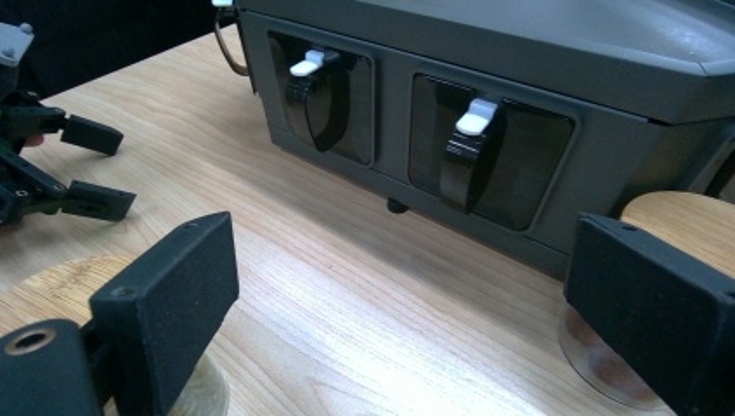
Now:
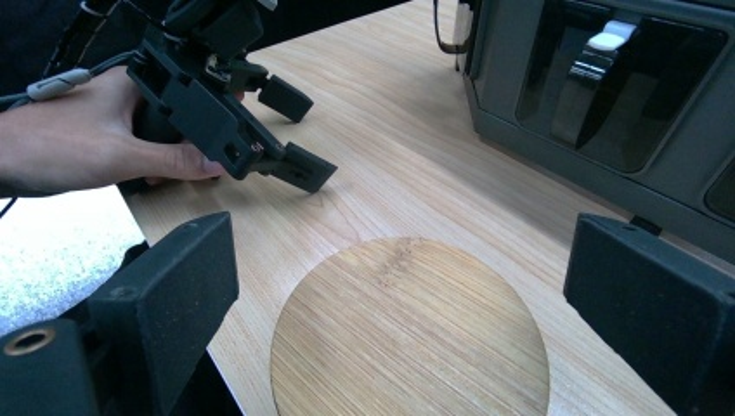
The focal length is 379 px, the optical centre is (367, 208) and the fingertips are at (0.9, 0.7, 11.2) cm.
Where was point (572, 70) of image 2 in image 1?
[290, 92]
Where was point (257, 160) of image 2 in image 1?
[27, 204]
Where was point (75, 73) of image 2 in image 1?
out of view
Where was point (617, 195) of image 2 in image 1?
[371, 182]
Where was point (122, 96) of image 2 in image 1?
out of view
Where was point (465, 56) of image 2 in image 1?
[253, 79]
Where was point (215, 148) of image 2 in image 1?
out of view
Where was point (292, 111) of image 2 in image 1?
[102, 146]
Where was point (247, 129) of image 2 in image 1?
[13, 176]
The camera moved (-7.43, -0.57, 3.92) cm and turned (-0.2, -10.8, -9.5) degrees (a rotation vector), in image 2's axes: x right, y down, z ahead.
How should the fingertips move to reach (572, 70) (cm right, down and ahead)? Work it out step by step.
Same point in image 1: (290, 92)
Lens distortion: small
With the camera's turn undone = (290, 92) rotated by (0.2, 10.8, 9.5) degrees = (382, 87)
Parallax in x = 382 - 572 = -190 px
Pixels from centre = 382 - 367 = 15 px
Depth = (focal length * move right - pixels from centre * move ahead) / parallax = (379 * (-7.43) - 15 * 3.92) / (-190) = (-2815.97 - 58.8) / (-190) = -2874.77 / (-190) = 15.1 cm
Right of the camera = (x - centre x) * depth / focal length = (572 - 367) * 15.1 / 379 = 8.2 cm
Down from the camera = (y - centre y) * depth / focal length = (70 - 208) * 15.1 / 379 = -5.5 cm
Offset = (right, down, depth) - fingertips = (8.2, -5.5, 15.1) - (0.9, 0.7, 11.2) = (7.3, -6.2, 3.9) cm
Would closing now pinch that exact spot? no
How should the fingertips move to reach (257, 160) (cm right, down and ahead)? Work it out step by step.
Same point in image 1: (27, 204)
Lens distortion: small
With the camera's turn undone = (27, 204) rotated by (0.2, 10.8, 9.5) degrees = (143, 160)
Parallax in x = 143 - 257 = -114 px
Pixels from centre = 143 - 367 = -224 px
Depth = (focal length * move right - pixels from centre * move ahead) / parallax = (379 * (-7.43) - (-224) * 3.92) / (-114) = (-2815.97 - (-878.08)) / (-114) = -1937.89 / (-114) = 17.0 cm
Right of the camera = (x - centre x) * depth / focal length = (257 - 367) * 17.0 / 379 = -4.9 cm
Down from the camera = (y - centre y) * depth / focal length = (160 - 208) * 17.0 / 379 = -2.2 cm
Offset = (right, down, depth) - fingertips = (-4.9, -2.2, 17.0) - (0.9, 0.7, 11.2) = (-5.8, -2.9, 5.8) cm
Would closing now pinch that exact spot? no
